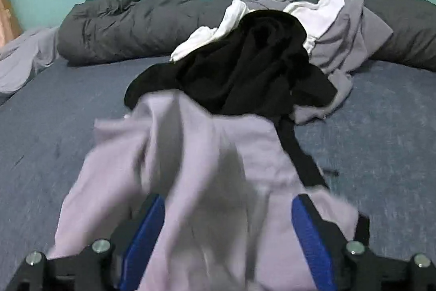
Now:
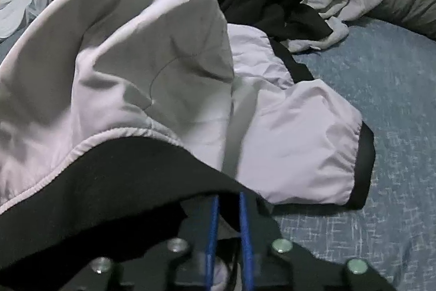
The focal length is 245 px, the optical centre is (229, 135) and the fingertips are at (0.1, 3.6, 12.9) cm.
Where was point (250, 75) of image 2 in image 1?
[261, 182]
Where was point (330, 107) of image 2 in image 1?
[329, 213]
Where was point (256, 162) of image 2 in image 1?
[269, 261]
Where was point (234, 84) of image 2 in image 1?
[248, 202]
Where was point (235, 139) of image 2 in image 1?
[252, 245]
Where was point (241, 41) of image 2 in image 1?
[251, 140]
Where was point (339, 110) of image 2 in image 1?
[337, 215]
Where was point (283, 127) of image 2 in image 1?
[290, 232]
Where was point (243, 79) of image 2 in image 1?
[255, 189]
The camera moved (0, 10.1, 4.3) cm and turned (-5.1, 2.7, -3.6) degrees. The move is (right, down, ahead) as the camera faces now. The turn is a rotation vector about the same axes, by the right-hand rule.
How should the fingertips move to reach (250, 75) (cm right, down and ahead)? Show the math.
Same point in image 1: (261, 182)
Lens distortion: small
Corrected for the turn = (261, 182) rotated by (5.1, -2.7, 3.6) degrees = (247, 161)
Disparity in y = 161 - 75 = 86 px
Pixels from centre = 161 - 135 = 26 px
Depth = (focal length · move down - pixels from centre · move ahead) / disparity = (245 · 10.1 - 26 · 4.3) / 86 = (2474.5 - 111.8) / 86 = 2362.7 / 86 = 27.5 cm
Right of the camera = (x - centre x) · depth / focal length = (250 - 229) · 27.5 / 245 = 2.4 cm
Down from the camera = (y - centre y) · depth / focal length = (75 - 135) · 27.5 / 245 = -6.7 cm
From the fingertips = (right, down, depth) - fingertips = (2.4, -6.7, 27.5) - (0.1, 3.6, 12.9) = (2.3, -10.3, 14.6) cm
Would closing now pinch that exact spot? no
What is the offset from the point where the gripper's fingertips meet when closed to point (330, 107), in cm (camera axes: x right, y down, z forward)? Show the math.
Same point in image 1: (329, 213)
Lens distortion: too large to triangulate
Depth by eye ≈ 22.7 cm
Right of the camera ≈ 10.0 cm
Down from the camera ≈ -2.7 cm
From the fingertips = (right, down, depth) - fingertips = (10.0, -2.7, 22.7) - (0.1, 3.6, 12.9) = (9.9, -6.3, 9.8) cm
Would closing now pinch that exact spot? no
